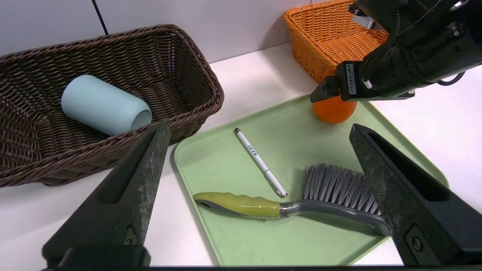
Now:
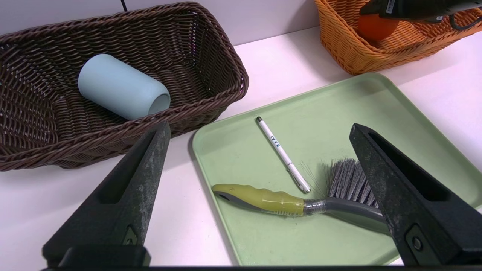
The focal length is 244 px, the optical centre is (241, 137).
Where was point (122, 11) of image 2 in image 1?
[103, 35]
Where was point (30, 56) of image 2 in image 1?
[13, 79]
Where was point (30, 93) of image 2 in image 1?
[13, 115]
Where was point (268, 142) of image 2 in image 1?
[246, 151]
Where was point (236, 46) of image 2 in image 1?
[212, 64]
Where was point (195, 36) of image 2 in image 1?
[174, 55]
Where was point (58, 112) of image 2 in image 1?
[41, 132]
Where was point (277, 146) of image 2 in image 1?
[254, 154]
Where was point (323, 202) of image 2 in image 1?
[298, 204]
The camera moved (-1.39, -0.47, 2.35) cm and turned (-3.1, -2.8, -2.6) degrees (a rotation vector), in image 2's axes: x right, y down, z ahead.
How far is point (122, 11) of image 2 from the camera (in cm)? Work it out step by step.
Match in image 1: (103, 35)
Lens distortion: small
Corrected for the turn = (103, 35) rotated by (3.1, 2.8, 2.6) degrees = (120, 16)
Disparity in y = 16 - 11 = 5 px, too small to triangulate
Depth by eye ≈ 34.6 cm
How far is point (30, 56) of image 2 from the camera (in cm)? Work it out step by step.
Match in image 1: (13, 79)
Lens distortion: small
Corrected for the turn = (13, 79) rotated by (3.1, 2.8, 2.6) degrees = (34, 58)
Disparity in x = 34 - 30 = 4 px, too small to triangulate
Depth by eye ≈ 32.5 cm
